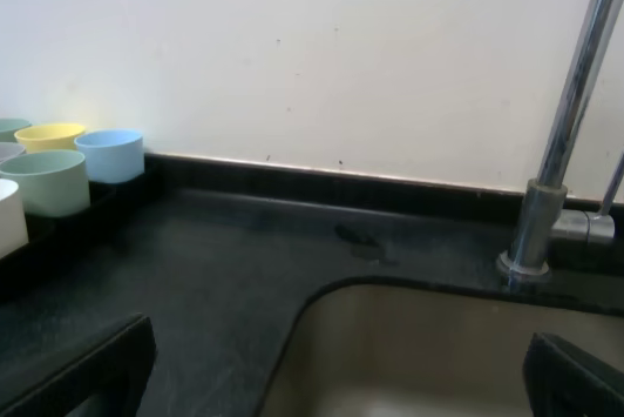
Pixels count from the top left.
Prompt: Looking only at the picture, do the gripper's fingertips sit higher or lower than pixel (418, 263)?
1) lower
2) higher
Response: 1) lower

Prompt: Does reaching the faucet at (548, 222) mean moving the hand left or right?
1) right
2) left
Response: 1) right

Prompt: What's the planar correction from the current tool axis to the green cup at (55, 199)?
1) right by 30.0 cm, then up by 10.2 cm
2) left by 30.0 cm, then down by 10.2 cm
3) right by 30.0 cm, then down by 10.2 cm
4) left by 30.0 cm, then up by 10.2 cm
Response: 2) left by 30.0 cm, then down by 10.2 cm

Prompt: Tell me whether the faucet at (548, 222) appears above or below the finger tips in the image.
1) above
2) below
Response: 1) above

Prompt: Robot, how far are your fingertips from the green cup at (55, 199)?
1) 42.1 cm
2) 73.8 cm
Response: 1) 42.1 cm

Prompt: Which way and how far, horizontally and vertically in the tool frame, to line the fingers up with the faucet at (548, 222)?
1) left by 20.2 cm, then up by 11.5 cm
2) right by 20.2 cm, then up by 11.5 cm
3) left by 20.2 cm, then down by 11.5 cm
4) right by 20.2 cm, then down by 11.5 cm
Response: 4) right by 20.2 cm, then down by 11.5 cm

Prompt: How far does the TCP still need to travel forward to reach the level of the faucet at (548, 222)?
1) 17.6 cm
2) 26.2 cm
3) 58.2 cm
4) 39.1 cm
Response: 2) 26.2 cm

